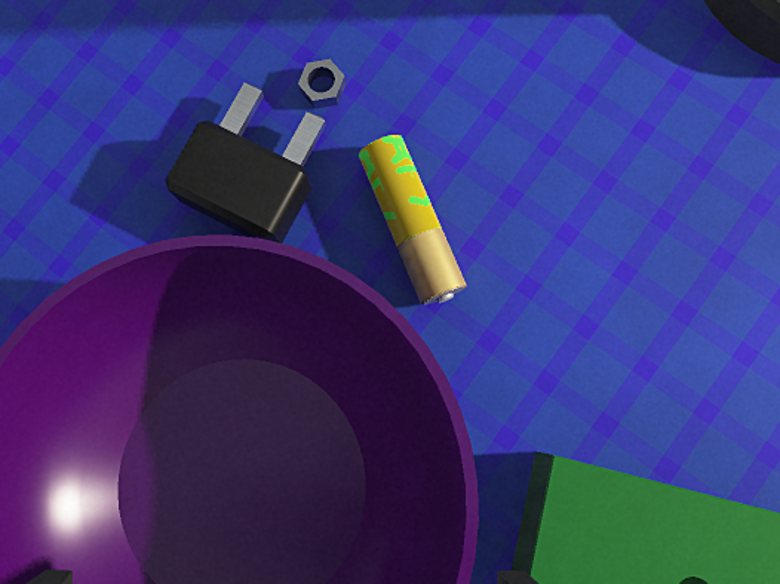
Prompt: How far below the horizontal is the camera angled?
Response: Around 80°

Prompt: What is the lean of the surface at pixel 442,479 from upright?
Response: Around 25°

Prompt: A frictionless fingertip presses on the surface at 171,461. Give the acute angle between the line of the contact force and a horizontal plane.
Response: Around 90°

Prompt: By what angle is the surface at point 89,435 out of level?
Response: Around 42°

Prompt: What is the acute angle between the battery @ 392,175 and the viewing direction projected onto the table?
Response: Around 18°

